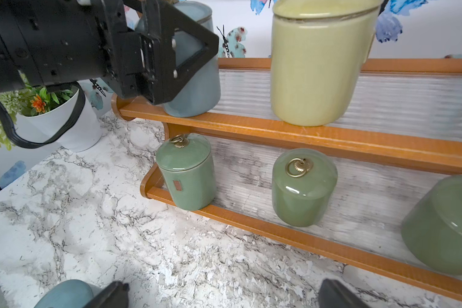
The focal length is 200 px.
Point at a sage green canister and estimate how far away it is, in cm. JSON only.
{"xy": [455, 227], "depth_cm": 18.7}
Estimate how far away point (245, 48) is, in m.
0.550
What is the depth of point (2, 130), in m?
0.421
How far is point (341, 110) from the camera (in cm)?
18.6
